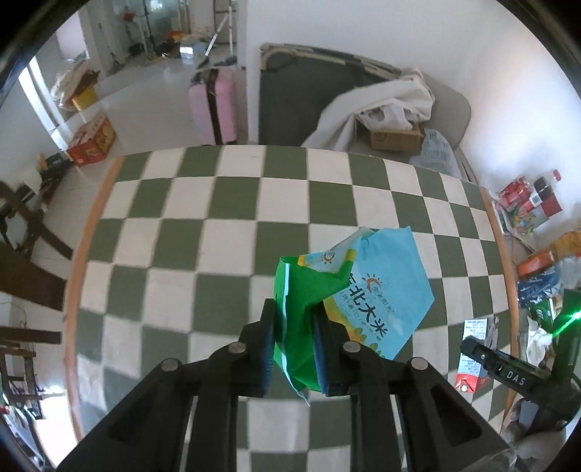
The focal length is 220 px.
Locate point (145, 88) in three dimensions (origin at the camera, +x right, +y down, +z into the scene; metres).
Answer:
(-1.740, -1.872, 1.690)

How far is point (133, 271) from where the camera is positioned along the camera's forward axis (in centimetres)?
27.0

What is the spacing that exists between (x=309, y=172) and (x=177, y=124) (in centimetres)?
165.1

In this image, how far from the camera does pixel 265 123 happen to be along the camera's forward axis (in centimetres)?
100.7

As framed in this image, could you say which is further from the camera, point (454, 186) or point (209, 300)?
point (454, 186)

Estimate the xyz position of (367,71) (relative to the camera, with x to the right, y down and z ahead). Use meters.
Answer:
(0.306, -0.712, 0.655)

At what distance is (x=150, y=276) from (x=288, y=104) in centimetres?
97.0

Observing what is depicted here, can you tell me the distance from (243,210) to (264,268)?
9.6 centimetres

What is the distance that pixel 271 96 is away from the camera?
0.88 metres

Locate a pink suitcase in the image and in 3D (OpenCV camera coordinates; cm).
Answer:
(212, 105), at (-43.6, -77.5, 98.9)

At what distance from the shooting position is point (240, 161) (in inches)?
14.28

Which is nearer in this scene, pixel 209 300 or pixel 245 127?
pixel 209 300

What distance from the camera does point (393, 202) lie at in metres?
0.36

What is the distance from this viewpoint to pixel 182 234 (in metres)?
0.30

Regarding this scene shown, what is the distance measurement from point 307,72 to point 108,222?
918mm

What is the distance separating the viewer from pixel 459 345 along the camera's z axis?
0.895 feet

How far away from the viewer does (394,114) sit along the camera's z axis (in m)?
0.68

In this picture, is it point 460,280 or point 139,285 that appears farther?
point 460,280
